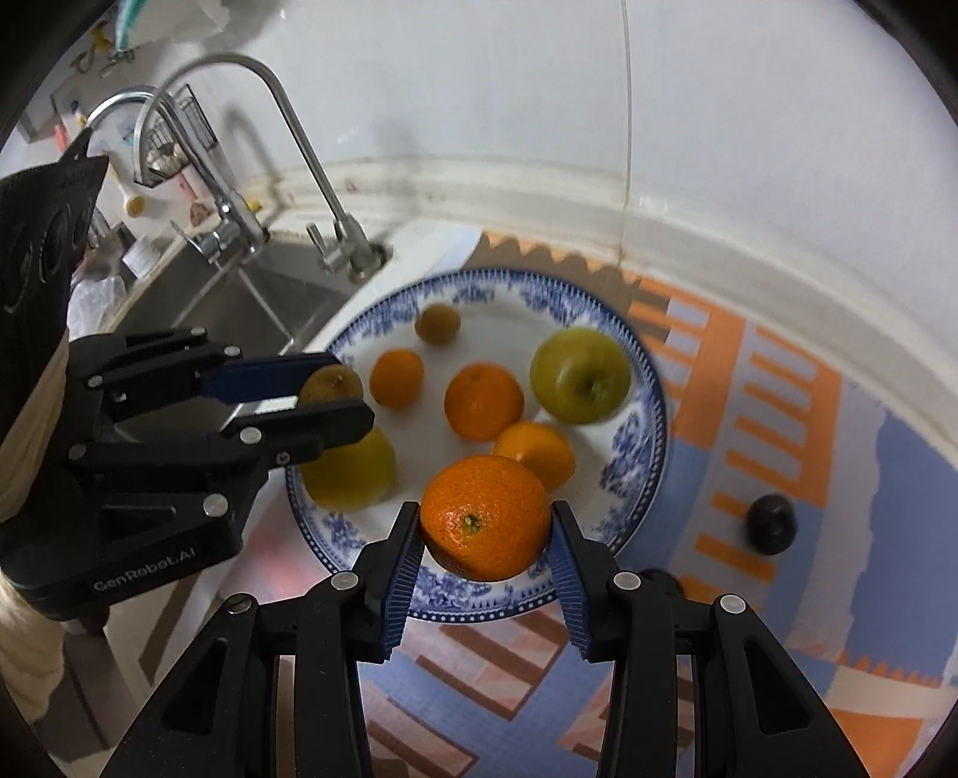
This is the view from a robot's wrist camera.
Relative to the camera, the green apple at <580, 374> sits at a depth of 160 millimeters.
Relative to the camera, the blue-patterned plate sits at a depth of 232 millimeters.
Relative to the camera, the yellowish fruit at <354, 476> sits at a depth of 160 millimeters.
